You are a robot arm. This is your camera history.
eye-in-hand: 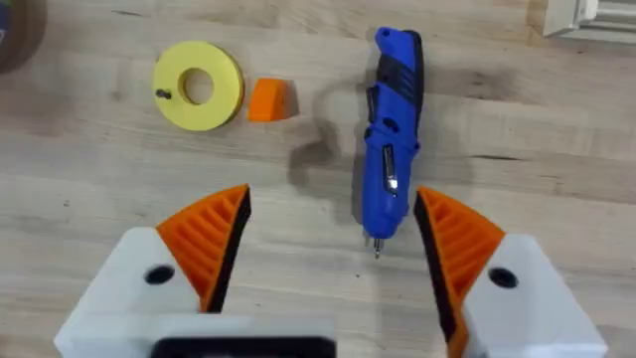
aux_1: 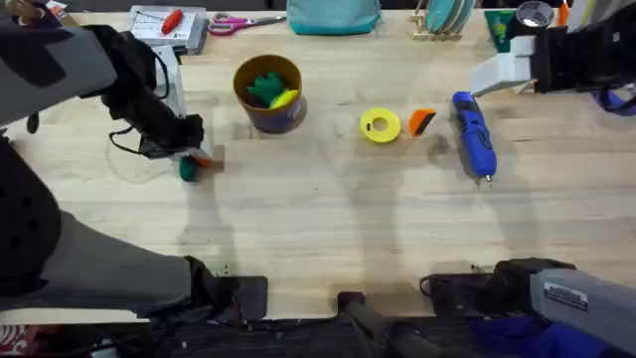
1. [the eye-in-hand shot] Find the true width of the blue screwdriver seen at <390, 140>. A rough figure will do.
0.05 metres
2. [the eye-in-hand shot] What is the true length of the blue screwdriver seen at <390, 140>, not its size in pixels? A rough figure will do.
0.20 metres
